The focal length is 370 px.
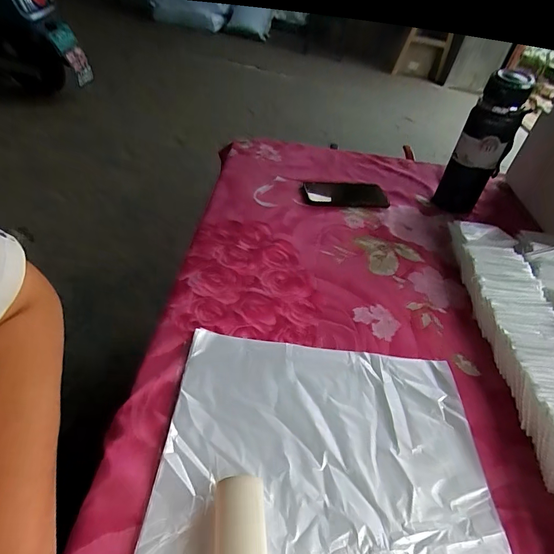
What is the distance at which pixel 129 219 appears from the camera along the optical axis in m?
1.740

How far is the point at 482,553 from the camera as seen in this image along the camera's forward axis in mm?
310

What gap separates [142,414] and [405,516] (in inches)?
10.39

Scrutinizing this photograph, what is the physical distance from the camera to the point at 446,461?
362 mm

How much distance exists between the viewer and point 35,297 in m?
0.304

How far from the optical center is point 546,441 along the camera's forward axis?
1.200 ft

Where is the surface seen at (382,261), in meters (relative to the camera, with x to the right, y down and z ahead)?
(0.167, -0.024, 0.581)

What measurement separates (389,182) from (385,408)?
517 millimetres

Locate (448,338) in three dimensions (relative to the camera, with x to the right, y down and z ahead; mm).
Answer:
(224, 81, 482)

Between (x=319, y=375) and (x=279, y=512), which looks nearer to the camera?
(x=279, y=512)

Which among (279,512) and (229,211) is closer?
(279,512)

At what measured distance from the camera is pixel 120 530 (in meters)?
0.300

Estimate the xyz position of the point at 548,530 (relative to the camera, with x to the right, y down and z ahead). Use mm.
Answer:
(245, 229, 333)

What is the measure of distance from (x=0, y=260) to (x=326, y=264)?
405 millimetres

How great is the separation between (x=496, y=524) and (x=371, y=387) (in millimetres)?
157

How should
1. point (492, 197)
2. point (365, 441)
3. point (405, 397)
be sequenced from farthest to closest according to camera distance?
1. point (492, 197)
2. point (405, 397)
3. point (365, 441)

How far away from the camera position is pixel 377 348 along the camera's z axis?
18.05 inches

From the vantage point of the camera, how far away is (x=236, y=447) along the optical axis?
35.4 cm

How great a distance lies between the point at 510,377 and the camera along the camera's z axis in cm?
43.2

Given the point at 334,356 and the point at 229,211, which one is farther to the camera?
the point at 229,211

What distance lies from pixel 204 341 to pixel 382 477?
0.760 ft

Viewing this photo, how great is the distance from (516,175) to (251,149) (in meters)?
0.585

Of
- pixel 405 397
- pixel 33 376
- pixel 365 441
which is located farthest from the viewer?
pixel 405 397
